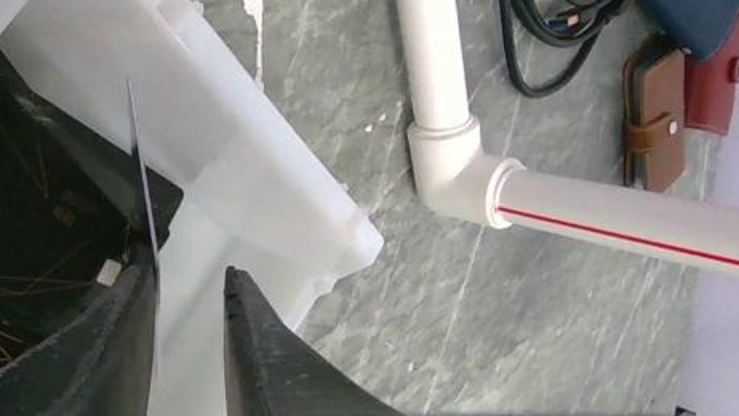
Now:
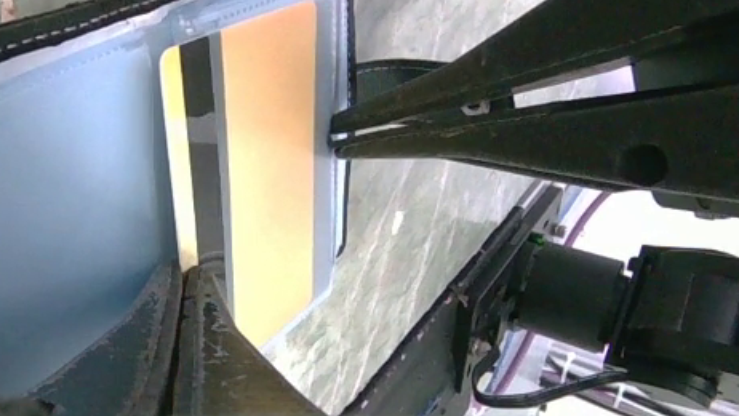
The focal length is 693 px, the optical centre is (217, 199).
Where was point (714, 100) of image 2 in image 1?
out of view
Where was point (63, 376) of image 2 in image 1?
on the gripper
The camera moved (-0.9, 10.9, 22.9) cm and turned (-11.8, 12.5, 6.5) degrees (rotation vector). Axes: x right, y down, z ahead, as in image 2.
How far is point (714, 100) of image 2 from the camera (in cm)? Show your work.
Match in image 1: out of view, so can't triangulate
Depth ≈ 11.2 cm
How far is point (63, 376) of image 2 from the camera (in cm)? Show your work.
Match in image 1: it moves with the camera, so can't triangulate
Depth ≈ 8.7 cm
